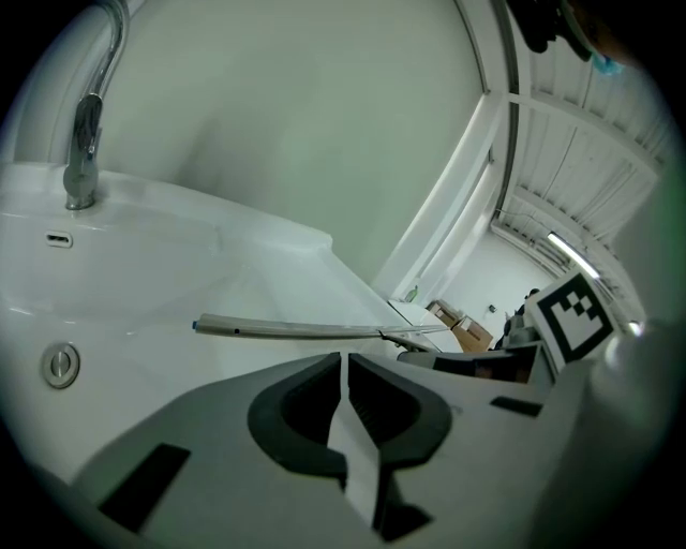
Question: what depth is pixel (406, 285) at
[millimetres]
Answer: about 1291 mm

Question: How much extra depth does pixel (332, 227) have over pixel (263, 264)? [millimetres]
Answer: about 458 mm

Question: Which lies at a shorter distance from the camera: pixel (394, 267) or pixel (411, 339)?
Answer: pixel (411, 339)

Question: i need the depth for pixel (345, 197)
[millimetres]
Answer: about 662 mm

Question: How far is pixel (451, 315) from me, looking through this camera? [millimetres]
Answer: about 2404 mm

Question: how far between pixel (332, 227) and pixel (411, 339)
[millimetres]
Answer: about 642 mm

